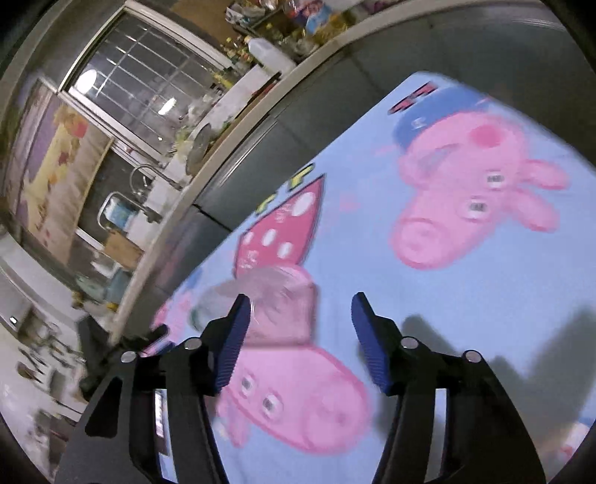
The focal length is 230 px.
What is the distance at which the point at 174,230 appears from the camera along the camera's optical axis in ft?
2.322

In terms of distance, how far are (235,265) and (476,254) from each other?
346 mm

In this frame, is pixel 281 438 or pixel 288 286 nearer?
pixel 281 438

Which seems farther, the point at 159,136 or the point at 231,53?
the point at 159,136

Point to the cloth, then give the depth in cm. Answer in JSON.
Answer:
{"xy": [428, 298], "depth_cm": 13.6}

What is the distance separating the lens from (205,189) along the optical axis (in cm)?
68.4

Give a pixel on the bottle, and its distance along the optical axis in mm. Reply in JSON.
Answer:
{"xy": [276, 294], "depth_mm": 259}

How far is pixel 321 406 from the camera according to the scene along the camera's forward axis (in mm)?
148

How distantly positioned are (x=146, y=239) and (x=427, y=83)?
1442 millimetres

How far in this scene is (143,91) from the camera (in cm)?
94.2

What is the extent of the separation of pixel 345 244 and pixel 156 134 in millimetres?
1376

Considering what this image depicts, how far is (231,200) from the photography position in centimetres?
72.7

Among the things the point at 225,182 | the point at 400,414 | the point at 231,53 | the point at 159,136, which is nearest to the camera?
the point at 400,414

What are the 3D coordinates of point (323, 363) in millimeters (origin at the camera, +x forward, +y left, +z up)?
(170, -20, -99)

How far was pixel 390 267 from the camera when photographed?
17.1 centimetres

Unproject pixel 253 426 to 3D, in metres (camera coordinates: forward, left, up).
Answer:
(0.179, 0.046, -0.188)

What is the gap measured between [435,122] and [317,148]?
573mm

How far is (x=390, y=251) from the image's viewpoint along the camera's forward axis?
0.584ft

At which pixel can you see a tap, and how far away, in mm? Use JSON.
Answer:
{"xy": [168, 180], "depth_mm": 989}

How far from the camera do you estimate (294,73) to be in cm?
58.5
